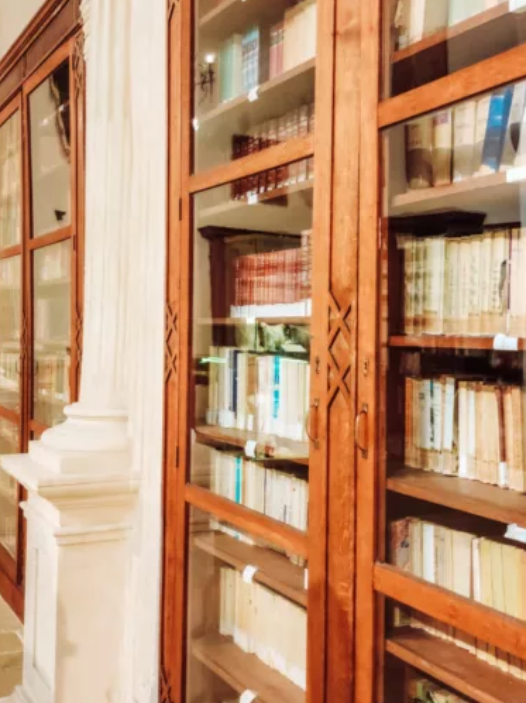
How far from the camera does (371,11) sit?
1.71 metres

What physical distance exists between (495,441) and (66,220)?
265cm

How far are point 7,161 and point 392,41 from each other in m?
3.41

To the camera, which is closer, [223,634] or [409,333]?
[409,333]

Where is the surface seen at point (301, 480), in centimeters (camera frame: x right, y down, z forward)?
(9, 28, 206)

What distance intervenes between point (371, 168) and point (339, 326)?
31 centimetres

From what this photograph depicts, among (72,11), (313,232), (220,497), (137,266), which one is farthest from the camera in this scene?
(72,11)

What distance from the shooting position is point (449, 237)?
164 centimetres

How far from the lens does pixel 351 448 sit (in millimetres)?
1788

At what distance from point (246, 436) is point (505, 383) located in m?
0.95

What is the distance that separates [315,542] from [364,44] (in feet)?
3.25

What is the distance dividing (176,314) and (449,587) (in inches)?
49.2

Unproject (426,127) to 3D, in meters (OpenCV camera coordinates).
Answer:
(0.29, -0.40, 1.64)

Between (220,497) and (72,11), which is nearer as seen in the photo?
(220,497)

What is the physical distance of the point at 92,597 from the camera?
113 inches

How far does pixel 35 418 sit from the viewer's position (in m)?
4.23

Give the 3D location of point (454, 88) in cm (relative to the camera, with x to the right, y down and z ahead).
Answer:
(32, -44, 153)

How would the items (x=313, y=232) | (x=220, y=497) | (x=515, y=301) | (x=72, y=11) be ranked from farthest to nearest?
(x=72, y=11) → (x=220, y=497) → (x=313, y=232) → (x=515, y=301)

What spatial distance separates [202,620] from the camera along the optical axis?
255 cm

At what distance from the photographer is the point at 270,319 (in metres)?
2.26

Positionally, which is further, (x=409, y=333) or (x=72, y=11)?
(x=72, y=11)

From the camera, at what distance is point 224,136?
2.41 meters

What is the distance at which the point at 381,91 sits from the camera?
170 centimetres
